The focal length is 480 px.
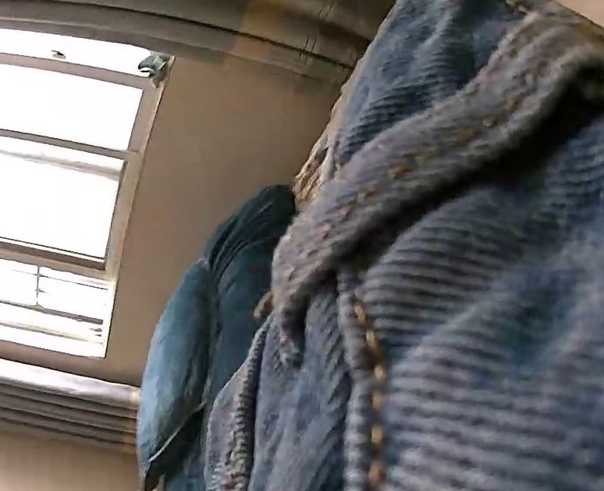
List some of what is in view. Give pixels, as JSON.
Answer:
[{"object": "bright window", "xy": [0, 191]}, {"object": "teal pillow", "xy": [209, 323]}]

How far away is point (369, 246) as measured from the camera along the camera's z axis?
7.8cm

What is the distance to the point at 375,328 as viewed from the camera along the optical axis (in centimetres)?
6.7

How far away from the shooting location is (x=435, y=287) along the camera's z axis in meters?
0.067

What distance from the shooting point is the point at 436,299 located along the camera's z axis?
0.066 m

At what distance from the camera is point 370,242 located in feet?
0.256
